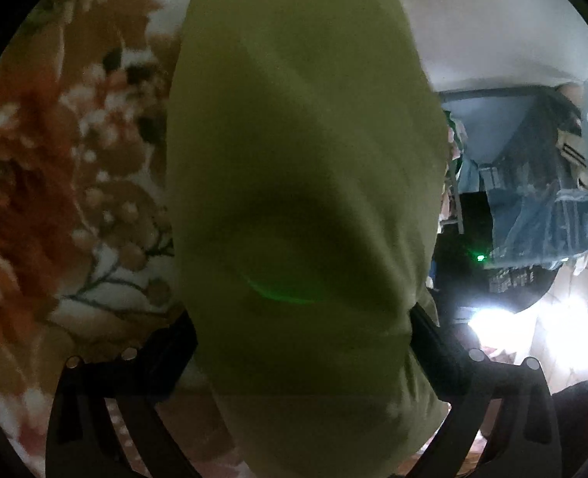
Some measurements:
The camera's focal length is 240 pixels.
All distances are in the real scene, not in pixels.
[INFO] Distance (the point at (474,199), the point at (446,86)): 0.587 metres
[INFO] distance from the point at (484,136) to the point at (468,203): 0.813 metres
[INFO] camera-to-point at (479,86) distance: 0.718 metres
